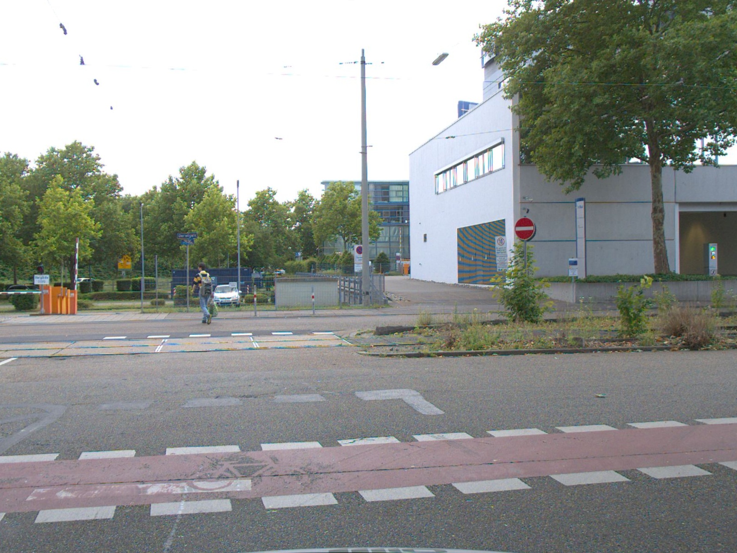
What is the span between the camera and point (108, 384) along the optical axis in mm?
10094

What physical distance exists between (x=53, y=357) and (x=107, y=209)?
220 ft

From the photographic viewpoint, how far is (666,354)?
12934mm

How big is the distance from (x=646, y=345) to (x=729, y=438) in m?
7.40

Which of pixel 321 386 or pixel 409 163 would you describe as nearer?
pixel 321 386

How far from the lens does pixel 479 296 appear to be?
34015mm

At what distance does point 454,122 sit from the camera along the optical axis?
1872 inches

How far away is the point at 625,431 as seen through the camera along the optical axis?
272 inches

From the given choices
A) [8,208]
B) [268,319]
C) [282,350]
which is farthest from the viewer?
[8,208]

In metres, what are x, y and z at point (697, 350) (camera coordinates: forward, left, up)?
(13.48, -5.89, -1.27)

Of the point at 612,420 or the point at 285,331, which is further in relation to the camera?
the point at 285,331

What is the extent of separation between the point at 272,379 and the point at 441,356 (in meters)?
3.67

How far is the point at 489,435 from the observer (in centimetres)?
687

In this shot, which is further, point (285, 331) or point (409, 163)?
point (409, 163)

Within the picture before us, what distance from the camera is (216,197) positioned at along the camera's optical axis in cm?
6740

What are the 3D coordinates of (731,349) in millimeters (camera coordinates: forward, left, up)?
(13625, -6559, -1251)

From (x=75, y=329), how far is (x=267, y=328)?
5919mm

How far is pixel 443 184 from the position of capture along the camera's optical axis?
5011cm

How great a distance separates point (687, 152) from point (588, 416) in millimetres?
32526

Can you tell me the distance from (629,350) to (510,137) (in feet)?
83.8

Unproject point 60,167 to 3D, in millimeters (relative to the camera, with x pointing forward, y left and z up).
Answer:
(77185, 32344, 10841)

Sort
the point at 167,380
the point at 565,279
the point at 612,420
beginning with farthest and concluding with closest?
the point at 565,279 > the point at 167,380 > the point at 612,420

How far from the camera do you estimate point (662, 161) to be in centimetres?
3308
